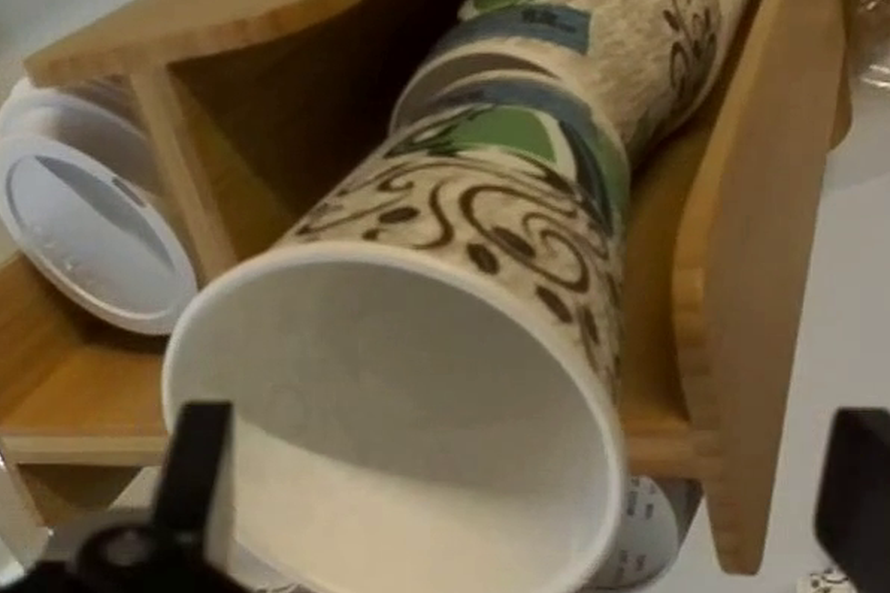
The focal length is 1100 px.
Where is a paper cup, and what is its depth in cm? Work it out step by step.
Position in the image: (400, 342)
Opposite edges: (164, 378), (614, 360)
Span in pixels = √((614 - 164)² + (378 - 360)²) = 450 px
Real span ≈ 8.3 cm
Distance from the camera = focal length · real span / span in pixels = 1100 · 8.3 / 450 = 20.3 cm
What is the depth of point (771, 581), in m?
0.805
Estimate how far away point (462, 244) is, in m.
0.186
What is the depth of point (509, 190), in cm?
20.9
